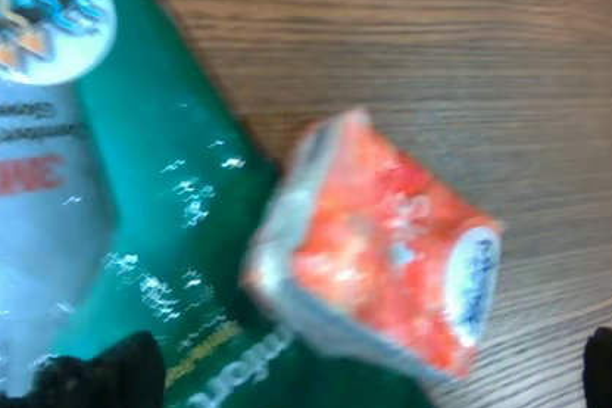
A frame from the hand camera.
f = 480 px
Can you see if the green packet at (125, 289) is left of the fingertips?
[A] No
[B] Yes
B
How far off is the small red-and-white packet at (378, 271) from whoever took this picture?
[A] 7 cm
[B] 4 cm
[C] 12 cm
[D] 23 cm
C
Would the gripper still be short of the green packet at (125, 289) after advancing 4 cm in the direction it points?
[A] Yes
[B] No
B
